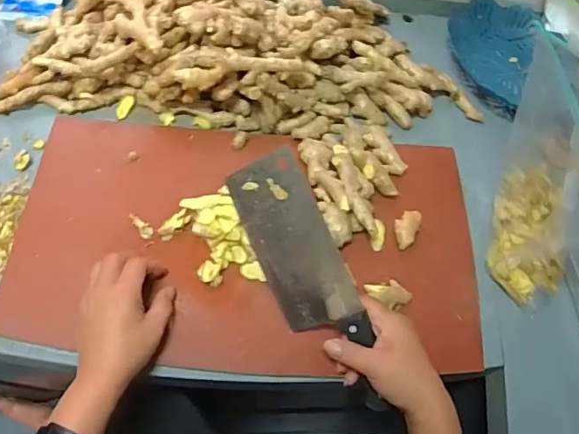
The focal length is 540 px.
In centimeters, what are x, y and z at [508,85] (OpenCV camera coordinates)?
(36.7, -18.1, 80.4)

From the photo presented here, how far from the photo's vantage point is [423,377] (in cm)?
48.5

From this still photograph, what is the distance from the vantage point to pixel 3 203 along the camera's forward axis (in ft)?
1.863

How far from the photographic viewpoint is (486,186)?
2.248ft

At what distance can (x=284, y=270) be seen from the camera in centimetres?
53.9

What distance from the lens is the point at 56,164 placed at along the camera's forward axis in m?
0.602

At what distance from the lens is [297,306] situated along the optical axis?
0.542 meters

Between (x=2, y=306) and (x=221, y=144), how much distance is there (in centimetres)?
32.2

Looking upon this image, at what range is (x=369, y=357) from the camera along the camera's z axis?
50.0 centimetres

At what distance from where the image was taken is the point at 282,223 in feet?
1.721

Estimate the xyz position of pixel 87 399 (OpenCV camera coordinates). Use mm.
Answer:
(-165, 170, 438)

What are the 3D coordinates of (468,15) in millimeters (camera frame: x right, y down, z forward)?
(323, -310, 838)

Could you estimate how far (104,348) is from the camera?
463mm
